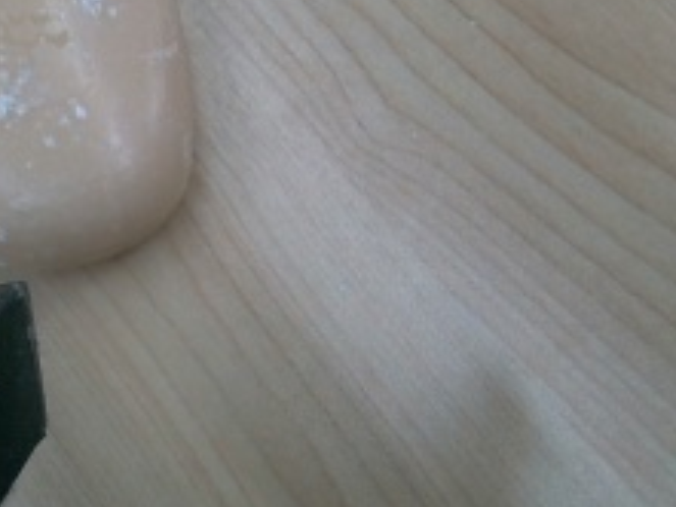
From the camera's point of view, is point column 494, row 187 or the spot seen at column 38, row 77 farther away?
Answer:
Point column 494, row 187.
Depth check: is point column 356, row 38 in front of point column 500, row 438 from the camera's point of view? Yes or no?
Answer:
No.
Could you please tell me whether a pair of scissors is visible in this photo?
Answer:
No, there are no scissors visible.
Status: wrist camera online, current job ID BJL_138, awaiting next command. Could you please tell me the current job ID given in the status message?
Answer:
The current job ID is BJL_138.
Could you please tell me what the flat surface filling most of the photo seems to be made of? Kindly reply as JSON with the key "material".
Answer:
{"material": "wood or a wood-look laminate"}
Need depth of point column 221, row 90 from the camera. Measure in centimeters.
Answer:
Around 14.9 cm.
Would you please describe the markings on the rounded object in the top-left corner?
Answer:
It has pale, whitish specks and patches scattered over its smooth surface.
